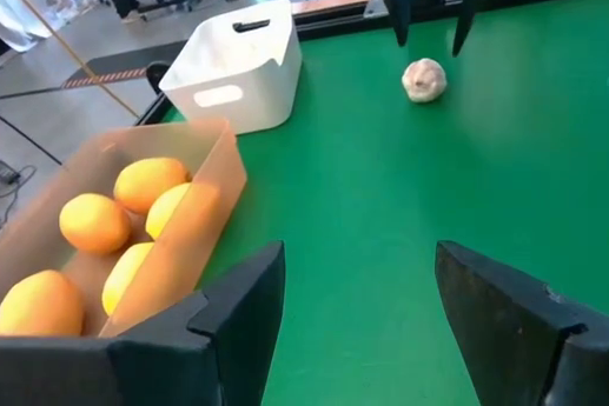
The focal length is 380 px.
1. Which would turn out longer in real life, the whitish garlic bulb or the orange fruit at (x=94, y=221)?
the orange fruit
2. To put the whitish garlic bulb at the orange fruit at (x=94, y=221), which way in the frame must it move? Answer with up or down.
down
3. Consider the whitish garlic bulb. Is the orange fruit at (x=94, y=221) to its right or its left in the image?
left
